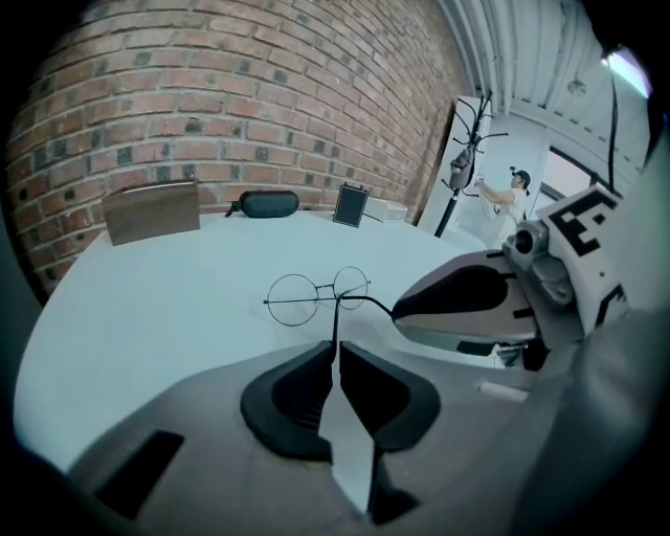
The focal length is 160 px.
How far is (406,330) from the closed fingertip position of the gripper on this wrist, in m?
0.047

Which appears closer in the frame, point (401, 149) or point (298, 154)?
point (298, 154)

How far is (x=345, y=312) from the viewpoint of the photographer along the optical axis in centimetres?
19.9

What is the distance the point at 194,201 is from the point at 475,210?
2.674m

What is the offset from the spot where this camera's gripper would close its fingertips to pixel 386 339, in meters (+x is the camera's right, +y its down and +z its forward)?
(0.053, 0.037, 0.065)

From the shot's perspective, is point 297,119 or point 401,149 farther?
point 401,149

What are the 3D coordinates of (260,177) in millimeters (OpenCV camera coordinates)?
(-224, -259, 407)

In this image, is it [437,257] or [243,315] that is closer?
[243,315]

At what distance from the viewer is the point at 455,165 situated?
738mm

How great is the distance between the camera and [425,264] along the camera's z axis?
0.392 metres

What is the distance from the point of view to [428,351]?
0.553ft

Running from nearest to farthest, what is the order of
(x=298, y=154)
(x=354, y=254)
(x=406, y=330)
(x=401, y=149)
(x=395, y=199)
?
(x=406, y=330) < (x=354, y=254) < (x=298, y=154) < (x=401, y=149) < (x=395, y=199)

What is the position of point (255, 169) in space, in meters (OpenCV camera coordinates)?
(-0.230, -0.276, 0.385)

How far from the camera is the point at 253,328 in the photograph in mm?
147

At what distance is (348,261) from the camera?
1.012ft

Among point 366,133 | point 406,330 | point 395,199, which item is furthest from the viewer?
point 395,199

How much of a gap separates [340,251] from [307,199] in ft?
1.088

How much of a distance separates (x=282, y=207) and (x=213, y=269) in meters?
0.269

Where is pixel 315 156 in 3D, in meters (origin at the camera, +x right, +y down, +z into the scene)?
(-0.070, -0.375, 0.481)

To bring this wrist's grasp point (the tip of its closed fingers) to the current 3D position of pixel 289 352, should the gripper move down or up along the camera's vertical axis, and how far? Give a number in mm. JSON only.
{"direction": "down", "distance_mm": 32}

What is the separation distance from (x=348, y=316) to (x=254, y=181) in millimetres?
453

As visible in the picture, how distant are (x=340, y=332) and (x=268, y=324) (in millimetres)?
80

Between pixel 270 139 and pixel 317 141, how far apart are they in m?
0.165

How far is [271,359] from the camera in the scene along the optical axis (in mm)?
133

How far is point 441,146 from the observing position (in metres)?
1.030

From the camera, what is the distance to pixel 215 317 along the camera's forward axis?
14.1cm

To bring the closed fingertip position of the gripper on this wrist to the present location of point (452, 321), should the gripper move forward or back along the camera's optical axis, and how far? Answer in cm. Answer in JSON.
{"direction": "back", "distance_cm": 2.0}
